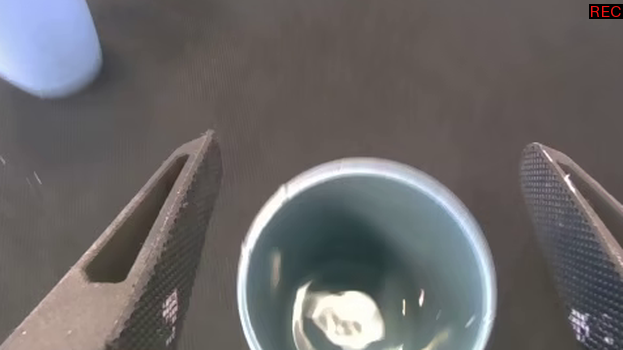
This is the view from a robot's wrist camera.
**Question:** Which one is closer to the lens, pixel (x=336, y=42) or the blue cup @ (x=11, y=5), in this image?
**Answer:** the blue cup @ (x=11, y=5)

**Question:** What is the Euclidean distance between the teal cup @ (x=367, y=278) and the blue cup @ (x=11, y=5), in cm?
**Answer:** roughly 21.4 centimeters

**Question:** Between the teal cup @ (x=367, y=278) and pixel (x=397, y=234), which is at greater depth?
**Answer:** the teal cup @ (x=367, y=278)

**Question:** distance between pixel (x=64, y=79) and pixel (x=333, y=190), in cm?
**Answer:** roughly 20.4 centimeters

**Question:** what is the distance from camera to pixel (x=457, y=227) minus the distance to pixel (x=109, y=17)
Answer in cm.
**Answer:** roughly -17.4 centimeters

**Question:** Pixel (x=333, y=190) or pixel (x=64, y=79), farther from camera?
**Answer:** pixel (x=64, y=79)

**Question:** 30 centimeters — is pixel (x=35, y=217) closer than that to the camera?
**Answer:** yes

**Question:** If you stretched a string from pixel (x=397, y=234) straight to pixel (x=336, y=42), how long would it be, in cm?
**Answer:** roughly 16.8 centimeters

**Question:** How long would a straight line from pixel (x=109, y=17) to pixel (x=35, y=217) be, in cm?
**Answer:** roughly 14.6 centimeters

